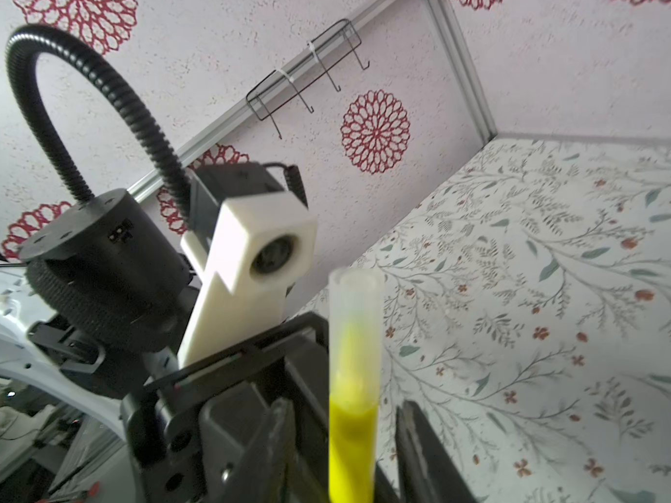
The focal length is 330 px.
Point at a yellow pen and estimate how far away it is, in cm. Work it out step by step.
Pixel: (356, 286)
Edge pixels: (330, 400), (378, 400)
Size in pixels = 378 − 330 = 48 px
Real size ≈ 1.4 cm
Distance from the camera = focal length × real size / size in pixels = 330 × 1.4 / 48 = 9.6 cm
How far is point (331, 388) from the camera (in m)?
0.100
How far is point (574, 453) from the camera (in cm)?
28.6
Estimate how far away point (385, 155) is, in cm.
76.8
